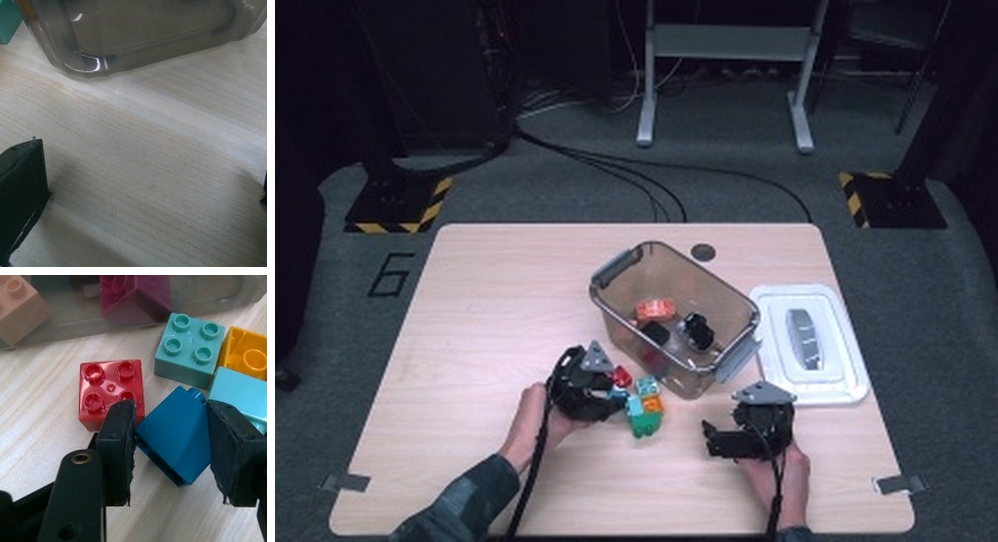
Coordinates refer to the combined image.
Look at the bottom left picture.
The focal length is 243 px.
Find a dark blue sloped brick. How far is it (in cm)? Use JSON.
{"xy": [176, 436], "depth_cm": 9.4}
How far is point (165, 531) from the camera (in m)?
0.12
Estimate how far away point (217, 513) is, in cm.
11.8
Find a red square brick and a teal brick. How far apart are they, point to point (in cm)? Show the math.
Red square brick: at (106, 388), depth ≈ 12.1 cm
Teal brick: at (189, 350), depth ≈ 12.9 cm
Offset across the image ≈ 4.8 cm
Depth offset = 12.9 − 12.1 = 0.8 cm
Straight-line distance = √(offset across the image² + depth offset²) = √(4.8² + 0.8²) = 4.9 cm
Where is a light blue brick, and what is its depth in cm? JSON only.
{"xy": [247, 396], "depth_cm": 10.6}
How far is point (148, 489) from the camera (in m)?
0.12
